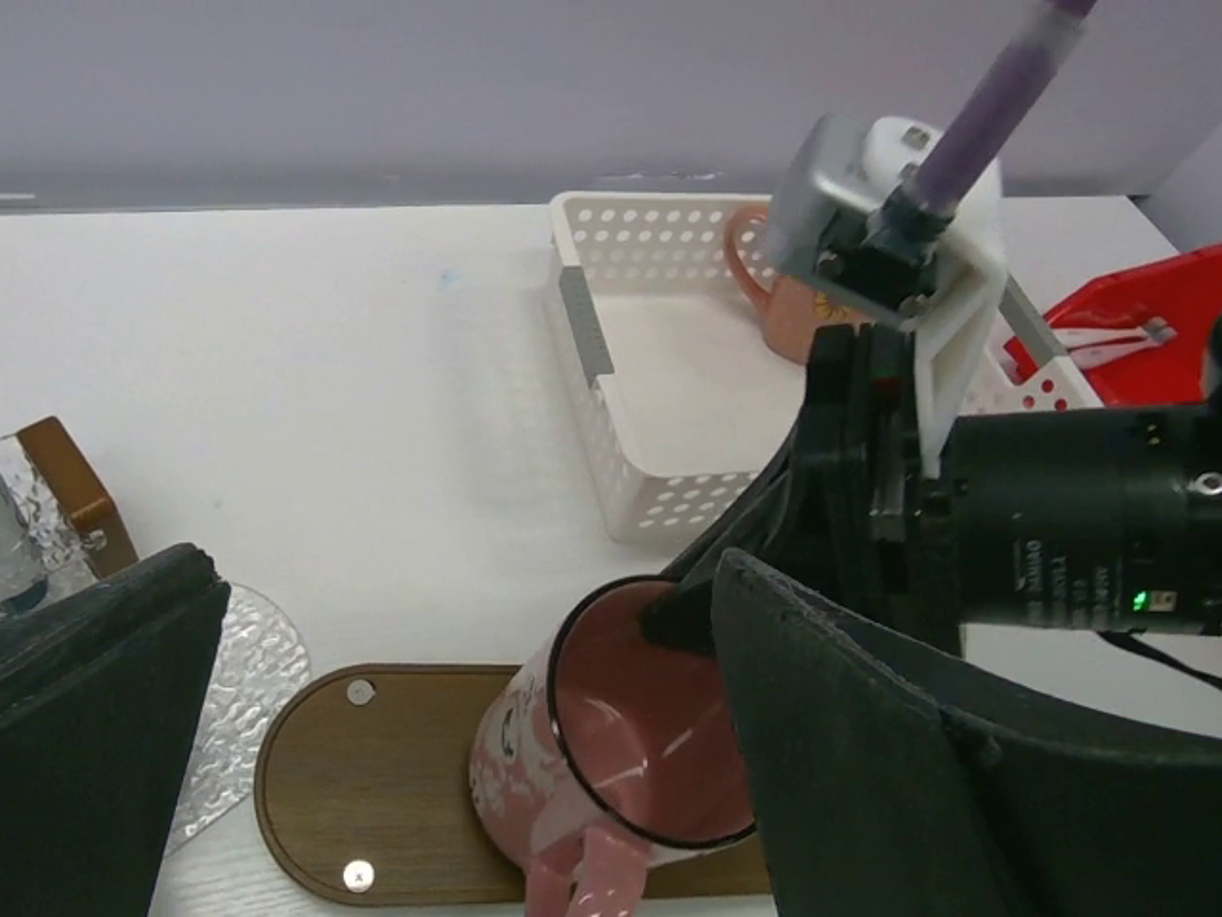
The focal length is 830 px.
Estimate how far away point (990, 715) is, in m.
0.074
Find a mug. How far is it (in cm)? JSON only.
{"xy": [642, 721], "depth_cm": 31.2}
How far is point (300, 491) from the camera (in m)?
0.457
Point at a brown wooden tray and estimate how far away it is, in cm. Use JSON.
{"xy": [361, 797], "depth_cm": 34.8}
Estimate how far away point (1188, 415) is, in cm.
19.4
